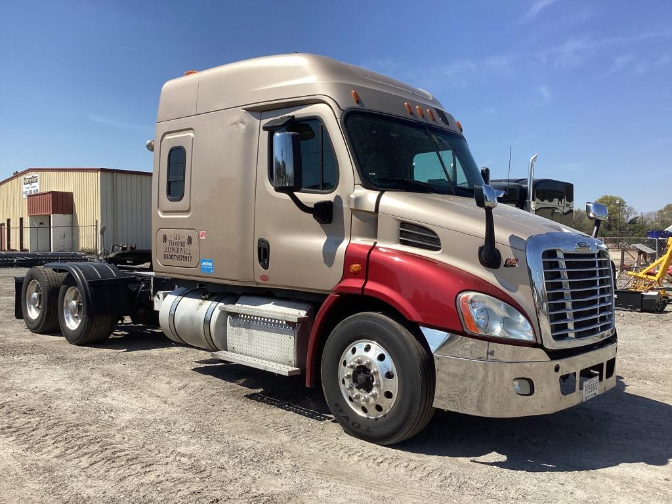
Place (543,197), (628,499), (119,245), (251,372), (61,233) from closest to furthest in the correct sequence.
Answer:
(628,499) → (251,372) → (119,245) → (543,197) → (61,233)

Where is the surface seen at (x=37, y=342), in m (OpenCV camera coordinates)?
(-4.36, 1.32, 8.30)

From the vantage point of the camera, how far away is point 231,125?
19.5 feet

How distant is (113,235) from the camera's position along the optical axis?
34.4 m

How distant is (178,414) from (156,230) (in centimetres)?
263

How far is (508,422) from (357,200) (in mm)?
2475

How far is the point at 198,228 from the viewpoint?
6.33m

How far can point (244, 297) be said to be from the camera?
6.00m

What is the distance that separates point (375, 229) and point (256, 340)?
5.79 feet

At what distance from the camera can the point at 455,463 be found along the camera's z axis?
4.18 meters

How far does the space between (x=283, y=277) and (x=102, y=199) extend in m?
31.8

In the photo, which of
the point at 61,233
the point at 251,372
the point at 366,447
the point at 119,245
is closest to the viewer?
the point at 366,447

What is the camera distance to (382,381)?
441 centimetres

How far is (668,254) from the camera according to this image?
1405 centimetres

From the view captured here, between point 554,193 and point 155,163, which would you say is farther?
point 554,193

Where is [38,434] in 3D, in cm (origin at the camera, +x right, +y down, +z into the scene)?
(-236, 145, 452)

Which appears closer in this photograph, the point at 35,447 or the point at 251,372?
the point at 35,447

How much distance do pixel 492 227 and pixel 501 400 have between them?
1.23m

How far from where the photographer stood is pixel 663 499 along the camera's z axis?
12.0ft

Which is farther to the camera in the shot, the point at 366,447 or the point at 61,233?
the point at 61,233

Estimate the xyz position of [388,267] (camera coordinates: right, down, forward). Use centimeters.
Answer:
(41, 12, 445)

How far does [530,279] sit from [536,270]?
0.08m

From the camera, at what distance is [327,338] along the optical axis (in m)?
4.93
